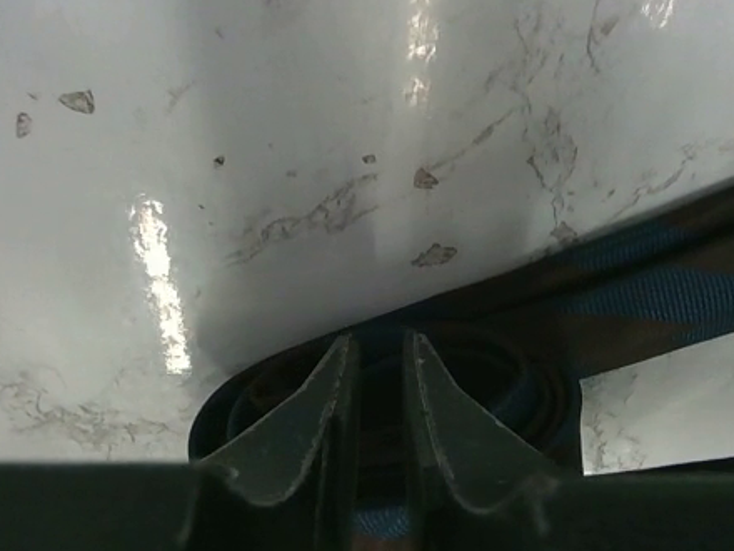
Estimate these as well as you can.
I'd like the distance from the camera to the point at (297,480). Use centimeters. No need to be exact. 7
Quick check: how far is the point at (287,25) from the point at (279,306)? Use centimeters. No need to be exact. 7
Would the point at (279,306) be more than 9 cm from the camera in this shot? Yes.
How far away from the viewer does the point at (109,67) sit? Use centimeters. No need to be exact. 11
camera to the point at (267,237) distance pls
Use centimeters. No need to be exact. 15
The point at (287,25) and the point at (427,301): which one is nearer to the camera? point at (287,25)
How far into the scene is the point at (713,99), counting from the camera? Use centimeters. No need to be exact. 14
